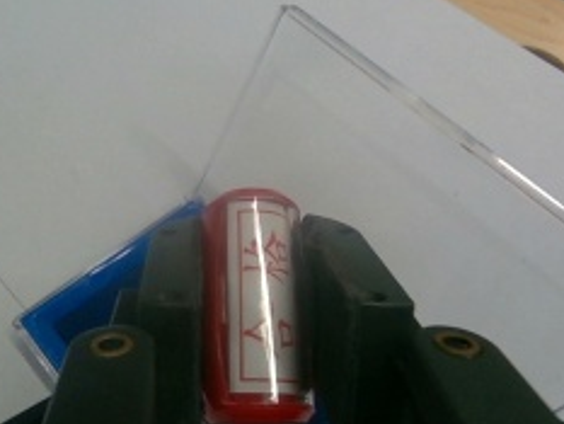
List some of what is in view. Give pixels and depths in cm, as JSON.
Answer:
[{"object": "red stamp", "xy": [250, 306], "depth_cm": 8.9}]

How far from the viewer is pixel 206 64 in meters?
0.277

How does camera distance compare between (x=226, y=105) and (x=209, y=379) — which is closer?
(x=209, y=379)

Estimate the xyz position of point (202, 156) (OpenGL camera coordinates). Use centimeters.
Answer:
(-3.8, 2.6, -24.4)

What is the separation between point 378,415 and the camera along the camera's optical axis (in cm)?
7.8

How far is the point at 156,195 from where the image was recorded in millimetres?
229

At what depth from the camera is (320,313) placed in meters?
0.089

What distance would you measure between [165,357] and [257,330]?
1.8 cm

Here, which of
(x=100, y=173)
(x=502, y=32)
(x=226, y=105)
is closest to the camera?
(x=100, y=173)

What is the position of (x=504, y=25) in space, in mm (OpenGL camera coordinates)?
(142, 121, -369)

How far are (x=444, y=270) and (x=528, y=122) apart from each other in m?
0.130

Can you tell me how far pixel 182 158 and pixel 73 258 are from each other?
0.069 m

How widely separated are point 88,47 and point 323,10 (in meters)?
0.137

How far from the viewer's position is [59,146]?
23.2 cm

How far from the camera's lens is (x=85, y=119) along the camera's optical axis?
0.797 ft

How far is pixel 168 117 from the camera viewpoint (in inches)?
9.95

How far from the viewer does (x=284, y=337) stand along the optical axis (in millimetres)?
88

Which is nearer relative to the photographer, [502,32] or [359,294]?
[359,294]
